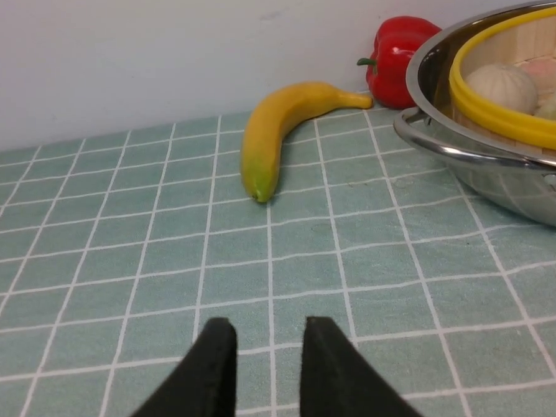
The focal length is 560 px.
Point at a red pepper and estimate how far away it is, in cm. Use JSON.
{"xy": [405, 32], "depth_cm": 48.4}
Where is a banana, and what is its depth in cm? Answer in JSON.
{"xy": [303, 101], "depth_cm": 50.4}
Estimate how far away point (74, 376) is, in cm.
32.1
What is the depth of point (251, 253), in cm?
38.3
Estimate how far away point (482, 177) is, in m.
0.349
